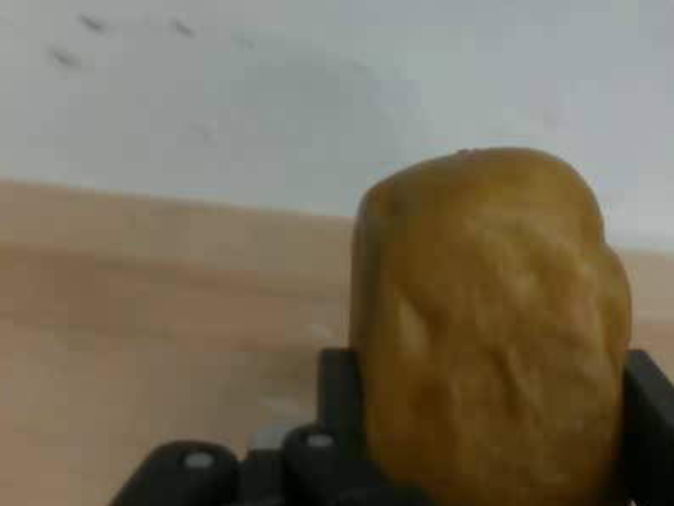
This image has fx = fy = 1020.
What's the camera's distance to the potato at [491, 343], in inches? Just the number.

5.9

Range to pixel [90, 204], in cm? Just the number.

32.0

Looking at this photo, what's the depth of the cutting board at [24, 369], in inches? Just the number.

12.0

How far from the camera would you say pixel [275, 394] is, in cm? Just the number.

30.5

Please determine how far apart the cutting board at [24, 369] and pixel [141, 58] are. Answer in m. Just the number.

0.111

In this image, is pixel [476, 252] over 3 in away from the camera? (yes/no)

Yes.

